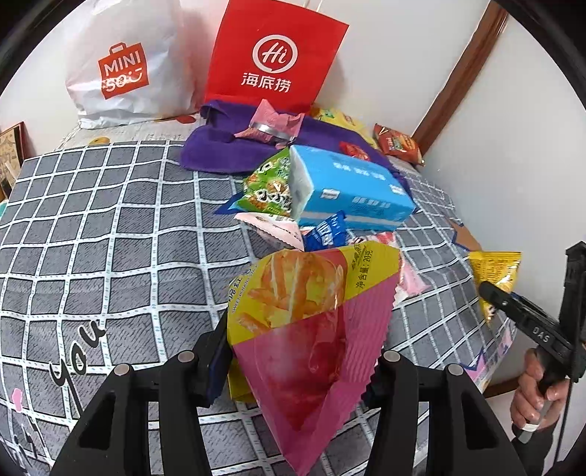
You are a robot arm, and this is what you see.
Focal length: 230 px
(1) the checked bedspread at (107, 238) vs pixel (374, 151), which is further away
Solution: pixel (374, 151)
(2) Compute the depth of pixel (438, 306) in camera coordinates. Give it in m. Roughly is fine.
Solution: 0.23
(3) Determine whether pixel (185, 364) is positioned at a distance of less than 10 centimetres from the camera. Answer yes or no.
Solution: yes
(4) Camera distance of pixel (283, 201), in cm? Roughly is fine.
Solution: 21
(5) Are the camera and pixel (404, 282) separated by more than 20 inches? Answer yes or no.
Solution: no
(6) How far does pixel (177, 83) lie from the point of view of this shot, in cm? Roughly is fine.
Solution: 30
